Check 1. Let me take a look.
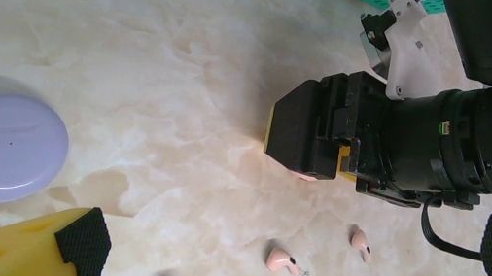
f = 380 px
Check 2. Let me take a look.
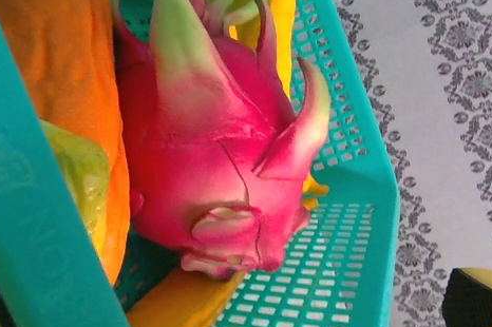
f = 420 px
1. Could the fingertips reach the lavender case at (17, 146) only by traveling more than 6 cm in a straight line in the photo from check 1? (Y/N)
Y
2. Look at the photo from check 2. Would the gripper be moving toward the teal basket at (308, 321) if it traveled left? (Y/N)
N
